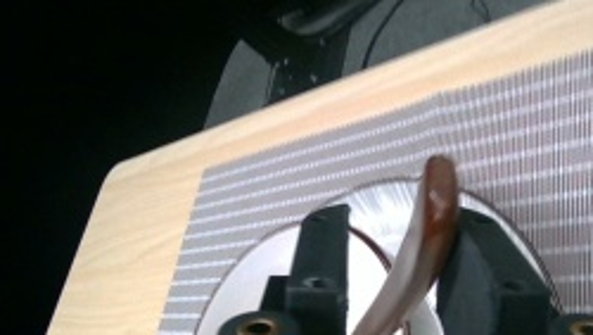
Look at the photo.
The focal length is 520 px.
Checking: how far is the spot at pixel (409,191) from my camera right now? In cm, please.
24.2 cm

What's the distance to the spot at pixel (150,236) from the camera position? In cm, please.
45.9 cm

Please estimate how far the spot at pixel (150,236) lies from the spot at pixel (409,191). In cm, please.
28.6 cm

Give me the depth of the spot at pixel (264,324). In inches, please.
2.8 in

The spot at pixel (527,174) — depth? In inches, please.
9.2 in

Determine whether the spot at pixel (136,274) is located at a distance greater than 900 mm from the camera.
no

